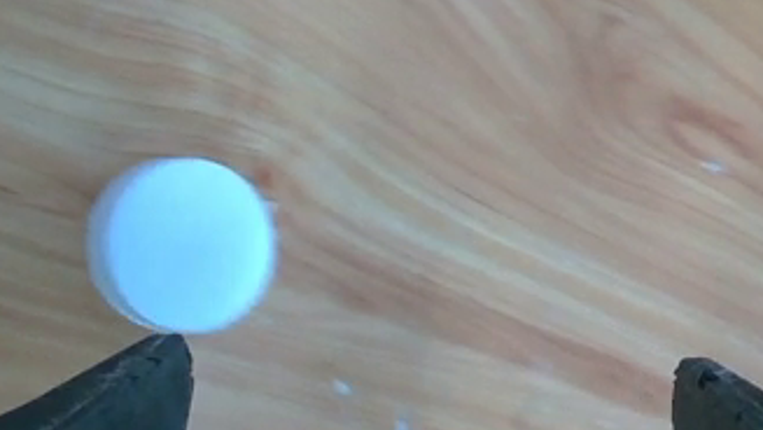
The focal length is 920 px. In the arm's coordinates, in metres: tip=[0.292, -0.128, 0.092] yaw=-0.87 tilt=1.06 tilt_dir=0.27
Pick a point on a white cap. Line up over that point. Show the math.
White cap: pixel (180, 239)
Spot straight below the gripper: (215, 344)
Offset right in the image ~ -0.014 m
Offset up in the image ~ 0.024 m
Image right, in the arm's axes = (cos(yaw), sin(yaw)) = (cos(-0.87), sin(-0.87)) = (0.645, -0.764)
Image up, in the arm's axes = (-sin(yaw), cos(yaw)) = (0.764, 0.645)
Move = offset right * image right + offset up * image up = -0.014 * (0.645, -0.764) + 0.024 * (0.764, 0.645) = (0.009, 0.026) m
Goal = tip + move = (0.292, -0.128) + (0.009, 0.026) = (0.301, -0.102) m
Length of the move = sqrt(0.009**2 + 0.026**2) = 0.028 m
Lined up before the move (within 0.02 m)? 0.028 >= 0.02, so no
